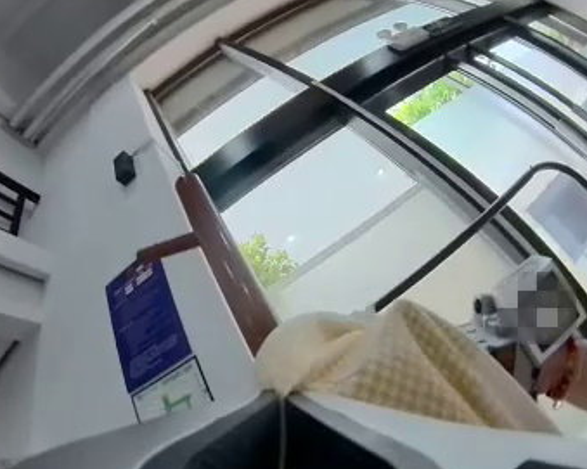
Is it more than 77 centimetres from the camera to point column 316, row 170?
A) Yes
B) No
A)

Which lies at a shorter distance from the camera: point column 506, row 253 or point column 281, row 18?
A) point column 281, row 18
B) point column 506, row 253
B)

distance camera point column 239, row 141
A) 139 centimetres
B) 65 centimetres
C) 95 centimetres
D) 45 centimetres
A)

distance camera point column 161, row 215
A) 45 centimetres
B) 459 centimetres
C) 97 centimetres
D) 211 centimetres
C)

Can you tell how far point column 90, row 300 is from the camera?
A) 90 centimetres
B) 350 centimetres
C) 178 centimetres
D) 46 centimetres
A)

